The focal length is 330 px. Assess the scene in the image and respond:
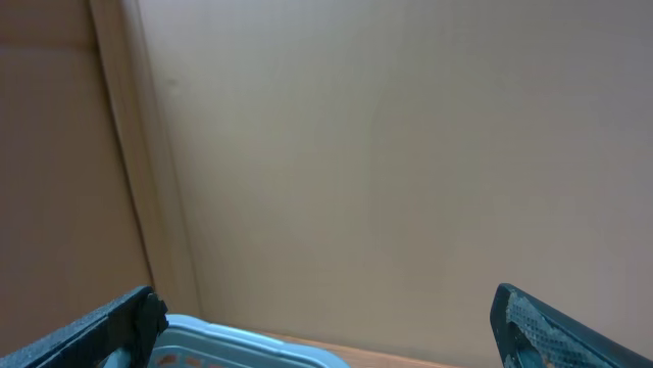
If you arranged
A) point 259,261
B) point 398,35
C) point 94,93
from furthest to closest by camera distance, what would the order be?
point 259,261
point 94,93
point 398,35

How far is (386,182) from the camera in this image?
59.5cm

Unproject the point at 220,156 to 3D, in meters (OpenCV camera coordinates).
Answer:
(-0.220, -0.058, 0.685)

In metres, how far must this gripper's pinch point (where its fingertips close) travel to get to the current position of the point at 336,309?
0.66

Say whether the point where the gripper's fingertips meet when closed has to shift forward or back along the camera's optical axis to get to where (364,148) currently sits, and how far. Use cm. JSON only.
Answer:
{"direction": "forward", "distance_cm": 49.3}

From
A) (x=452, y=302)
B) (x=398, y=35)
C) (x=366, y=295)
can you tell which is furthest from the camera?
(x=366, y=295)

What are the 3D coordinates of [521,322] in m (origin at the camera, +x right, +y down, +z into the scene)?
(0.048, 0.034, 0.080)

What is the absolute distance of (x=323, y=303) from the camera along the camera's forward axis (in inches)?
28.34

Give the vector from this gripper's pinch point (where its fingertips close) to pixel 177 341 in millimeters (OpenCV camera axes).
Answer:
(-177, 153, 294)

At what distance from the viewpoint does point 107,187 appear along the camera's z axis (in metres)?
0.59

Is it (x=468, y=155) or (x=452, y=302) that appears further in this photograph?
(x=452, y=302)

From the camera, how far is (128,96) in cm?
62.1

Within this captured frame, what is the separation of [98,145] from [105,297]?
10.73 inches

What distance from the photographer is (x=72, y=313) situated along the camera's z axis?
1.766ft

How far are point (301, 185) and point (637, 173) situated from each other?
20.86 inches

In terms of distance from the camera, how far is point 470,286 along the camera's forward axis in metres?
0.61

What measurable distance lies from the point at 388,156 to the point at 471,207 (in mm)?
165

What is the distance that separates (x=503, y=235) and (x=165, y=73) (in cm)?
70.6

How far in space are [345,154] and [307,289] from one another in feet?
1.04

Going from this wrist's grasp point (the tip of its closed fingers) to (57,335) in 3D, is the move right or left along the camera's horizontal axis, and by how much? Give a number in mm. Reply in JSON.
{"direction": "left", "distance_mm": 52}

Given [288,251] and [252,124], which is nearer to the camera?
[252,124]

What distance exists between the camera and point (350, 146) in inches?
23.41

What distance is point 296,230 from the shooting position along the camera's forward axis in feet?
2.25

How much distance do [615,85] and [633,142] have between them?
8.7 centimetres

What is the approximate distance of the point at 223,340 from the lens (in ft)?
1.21

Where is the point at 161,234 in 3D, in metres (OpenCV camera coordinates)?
(-0.356, 0.107, 0.709)
